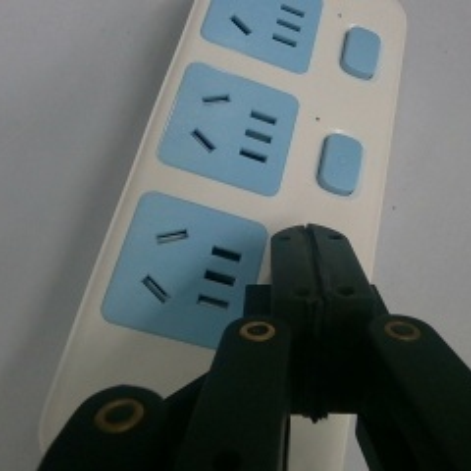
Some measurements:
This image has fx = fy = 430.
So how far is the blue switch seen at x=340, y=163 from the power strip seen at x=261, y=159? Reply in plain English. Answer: I'd say 2.3 centimeters.
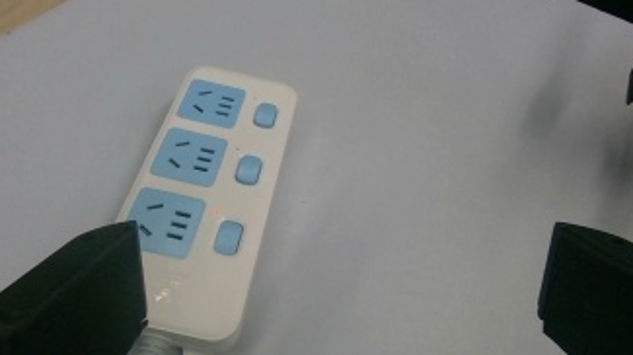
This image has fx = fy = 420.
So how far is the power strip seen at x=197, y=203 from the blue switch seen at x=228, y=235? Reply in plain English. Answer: I'd say 2.3 centimeters.
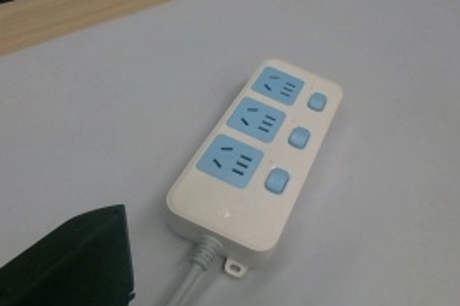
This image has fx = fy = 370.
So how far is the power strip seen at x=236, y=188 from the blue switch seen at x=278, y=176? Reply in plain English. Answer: I'd say 2.9 centimeters.
